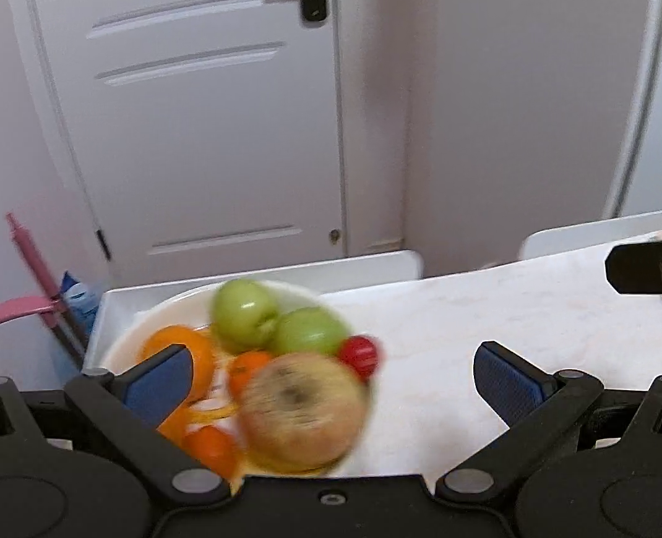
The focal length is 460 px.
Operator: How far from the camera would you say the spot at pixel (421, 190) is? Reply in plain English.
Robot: The spot at pixel (421, 190) has a depth from the camera of 123.7 cm.
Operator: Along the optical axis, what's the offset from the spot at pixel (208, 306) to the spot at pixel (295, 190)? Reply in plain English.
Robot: The camera's distance to the spot at pixel (295, 190) is greater than its distance to the spot at pixel (208, 306) by 96.1 cm.
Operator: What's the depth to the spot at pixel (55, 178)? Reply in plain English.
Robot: The spot at pixel (55, 178) sits 112.1 cm from the camera.
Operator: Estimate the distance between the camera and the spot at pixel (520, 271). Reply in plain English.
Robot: The range from the camera to the spot at pixel (520, 271) is 40.8 cm.
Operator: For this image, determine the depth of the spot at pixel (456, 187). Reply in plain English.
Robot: From where the picture was taken, the spot at pixel (456, 187) is about 99.1 cm away.
